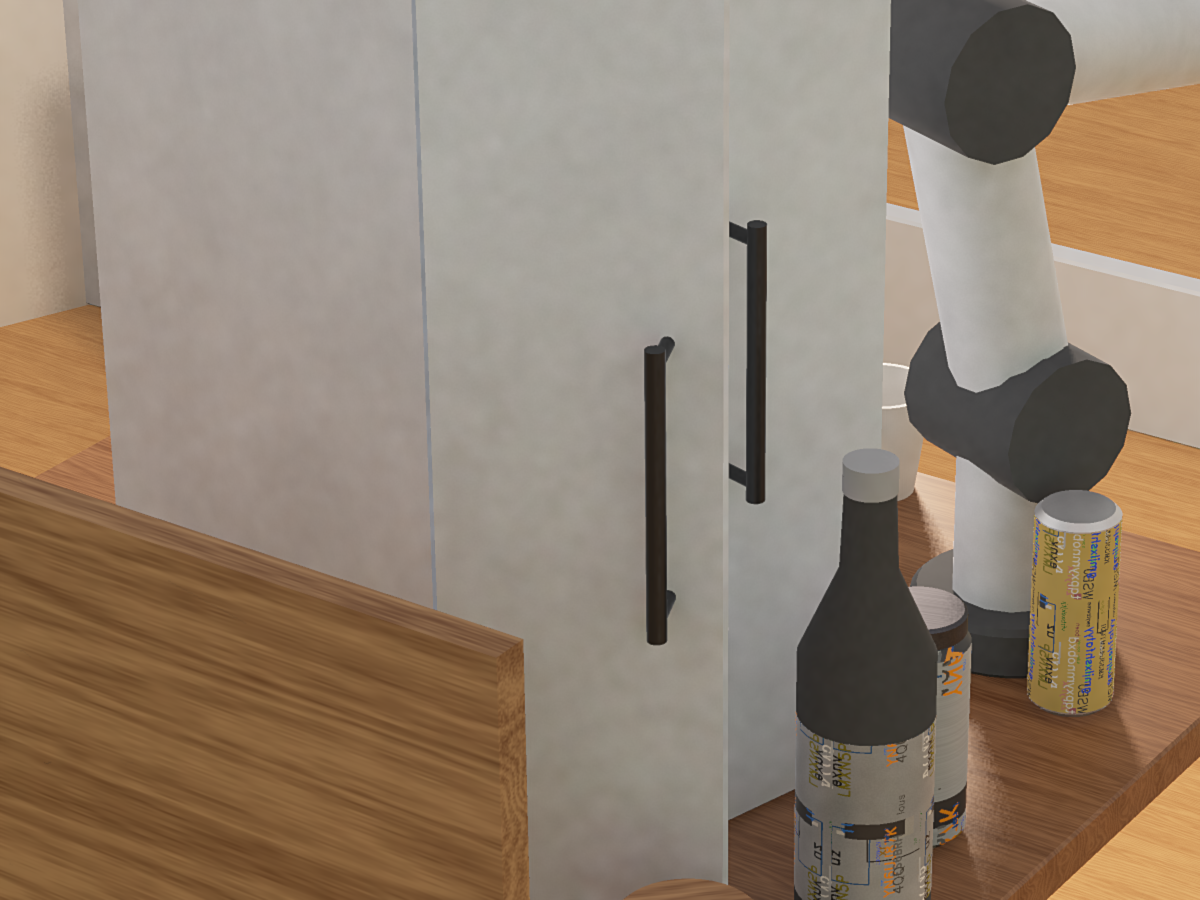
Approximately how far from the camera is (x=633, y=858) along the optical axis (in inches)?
83.83

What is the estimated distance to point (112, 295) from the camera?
226.5 cm

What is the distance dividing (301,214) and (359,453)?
133 millimetres

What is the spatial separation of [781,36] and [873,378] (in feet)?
0.79

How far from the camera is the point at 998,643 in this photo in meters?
2.44

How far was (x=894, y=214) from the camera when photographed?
4.88m

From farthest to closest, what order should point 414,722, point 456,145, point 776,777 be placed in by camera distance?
point 776,777, point 456,145, point 414,722

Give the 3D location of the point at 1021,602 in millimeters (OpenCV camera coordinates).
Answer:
(265, 96, 2453)

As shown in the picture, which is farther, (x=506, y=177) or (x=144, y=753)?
(x=506, y=177)

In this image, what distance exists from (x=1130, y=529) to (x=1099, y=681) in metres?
2.18

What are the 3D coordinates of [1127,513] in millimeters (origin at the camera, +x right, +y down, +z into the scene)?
(620, 75, 4590)

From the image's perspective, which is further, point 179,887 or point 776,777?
point 776,777

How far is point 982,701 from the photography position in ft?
7.96

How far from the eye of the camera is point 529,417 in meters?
2.02

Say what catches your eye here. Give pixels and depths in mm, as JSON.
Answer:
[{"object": "bottle", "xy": [865, 712], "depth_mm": 2075}]

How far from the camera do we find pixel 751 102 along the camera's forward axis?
6.921 feet

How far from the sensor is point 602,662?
6.822 ft

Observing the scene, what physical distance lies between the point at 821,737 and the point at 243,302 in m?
0.40
